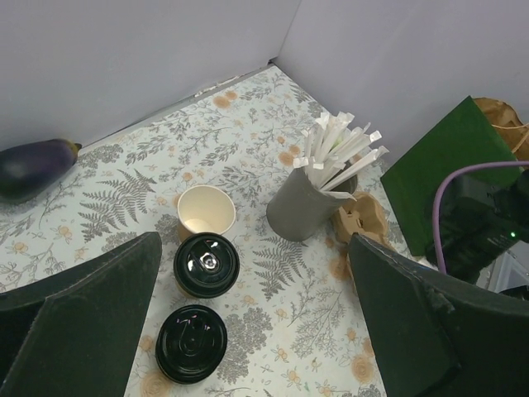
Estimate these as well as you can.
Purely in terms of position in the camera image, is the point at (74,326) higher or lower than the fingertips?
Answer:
lower
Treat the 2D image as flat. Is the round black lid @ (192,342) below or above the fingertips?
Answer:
below
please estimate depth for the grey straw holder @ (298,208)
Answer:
54.3 cm
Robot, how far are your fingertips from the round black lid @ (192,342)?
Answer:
33.9 cm
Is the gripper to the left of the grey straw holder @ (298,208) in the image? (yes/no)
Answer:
yes
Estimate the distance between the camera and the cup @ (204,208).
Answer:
52.7 cm
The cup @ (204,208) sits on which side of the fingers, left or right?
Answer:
left
